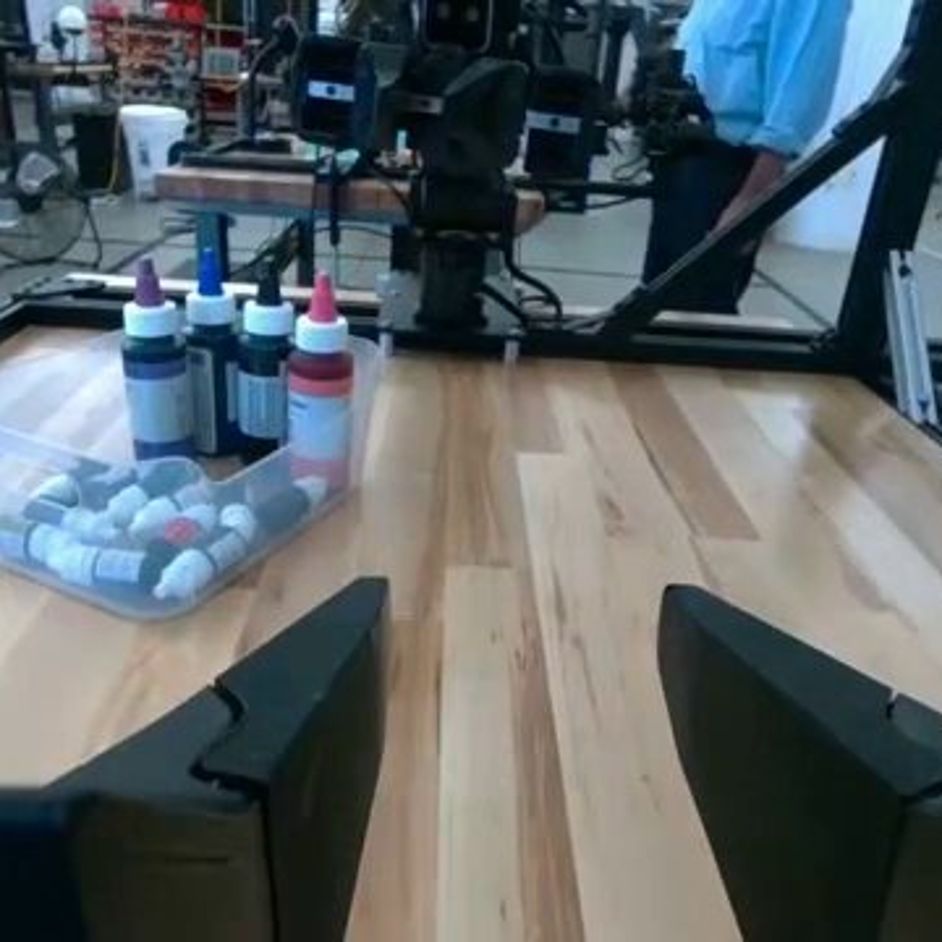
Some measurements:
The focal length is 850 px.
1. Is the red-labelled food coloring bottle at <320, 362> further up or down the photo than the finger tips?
up
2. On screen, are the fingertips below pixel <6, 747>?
no
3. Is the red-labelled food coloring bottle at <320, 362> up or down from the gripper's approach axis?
down
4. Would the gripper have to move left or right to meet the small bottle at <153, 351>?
left
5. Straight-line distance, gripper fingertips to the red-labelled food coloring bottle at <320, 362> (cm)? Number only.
37.1
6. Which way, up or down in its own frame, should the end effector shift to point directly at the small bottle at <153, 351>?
down
